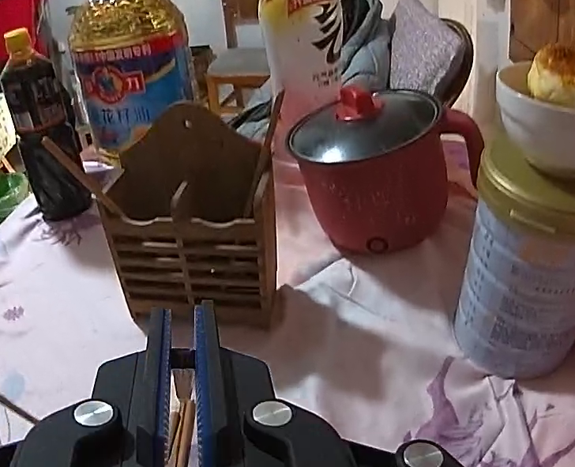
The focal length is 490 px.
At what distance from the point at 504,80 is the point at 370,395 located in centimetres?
26.7

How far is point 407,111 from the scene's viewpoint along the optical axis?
47.7 centimetres

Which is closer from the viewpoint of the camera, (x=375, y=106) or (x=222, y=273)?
(x=222, y=273)

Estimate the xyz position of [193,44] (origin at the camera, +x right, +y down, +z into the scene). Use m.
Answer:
(-0.511, -1.073, 2.578)

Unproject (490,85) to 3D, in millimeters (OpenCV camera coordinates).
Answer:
(642, -431, 1361)

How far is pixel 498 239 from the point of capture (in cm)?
34.0

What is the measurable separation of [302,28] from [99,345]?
417mm

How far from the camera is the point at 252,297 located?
1.411ft

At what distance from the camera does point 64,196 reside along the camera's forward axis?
23.98 inches

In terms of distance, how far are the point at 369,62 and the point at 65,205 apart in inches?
31.76

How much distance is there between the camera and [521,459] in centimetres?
30.9

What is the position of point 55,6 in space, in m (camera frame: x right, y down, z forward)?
(-1.367, -1.387, 2.477)

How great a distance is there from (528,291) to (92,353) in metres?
0.39

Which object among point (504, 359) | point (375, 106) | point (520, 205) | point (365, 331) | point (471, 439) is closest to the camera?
point (520, 205)

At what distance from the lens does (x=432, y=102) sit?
494 mm

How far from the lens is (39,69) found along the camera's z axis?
519 mm

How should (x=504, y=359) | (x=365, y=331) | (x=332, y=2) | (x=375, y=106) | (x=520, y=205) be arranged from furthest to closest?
(x=332, y=2) → (x=375, y=106) → (x=365, y=331) → (x=504, y=359) → (x=520, y=205)

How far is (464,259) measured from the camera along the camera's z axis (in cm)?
49.8

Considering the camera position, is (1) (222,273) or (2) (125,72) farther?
(2) (125,72)

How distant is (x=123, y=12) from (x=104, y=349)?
0.42 metres

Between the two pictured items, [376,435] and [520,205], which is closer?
[520,205]

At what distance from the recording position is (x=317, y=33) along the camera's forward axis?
542 mm

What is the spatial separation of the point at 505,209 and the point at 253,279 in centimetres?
21.7
